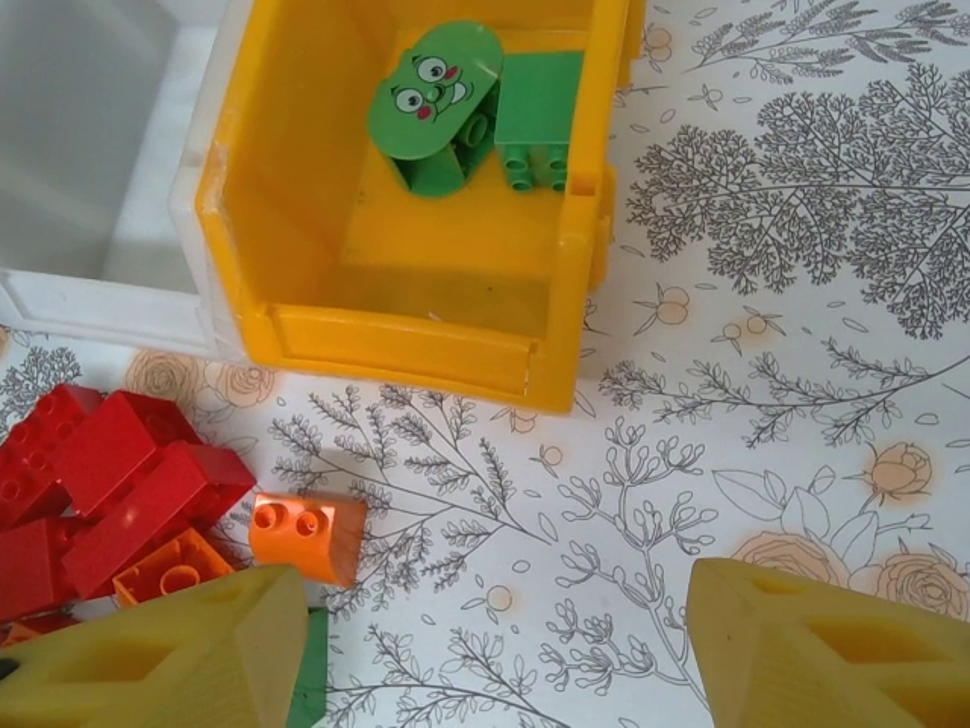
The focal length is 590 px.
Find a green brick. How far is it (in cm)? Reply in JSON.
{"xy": [538, 114], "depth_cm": 21.2}
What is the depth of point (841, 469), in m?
0.201
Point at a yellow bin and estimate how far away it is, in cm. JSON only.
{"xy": [396, 325], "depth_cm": 19.5}
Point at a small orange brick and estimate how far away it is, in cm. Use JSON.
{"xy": [306, 534], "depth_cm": 20.0}
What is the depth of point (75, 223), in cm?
26.0
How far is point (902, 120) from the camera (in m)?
0.222
